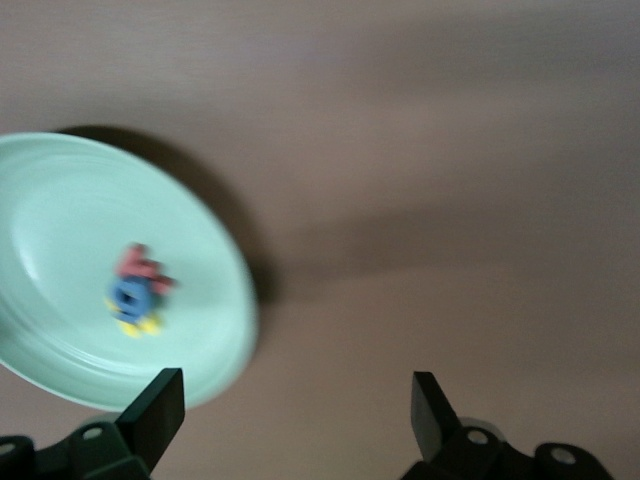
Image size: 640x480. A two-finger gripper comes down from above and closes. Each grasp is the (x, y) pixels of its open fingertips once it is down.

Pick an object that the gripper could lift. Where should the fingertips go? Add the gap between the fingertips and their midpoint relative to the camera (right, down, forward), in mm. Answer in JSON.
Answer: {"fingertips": [[102, 261], [171, 314]], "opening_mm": 54, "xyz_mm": [-120, 29, 250]}

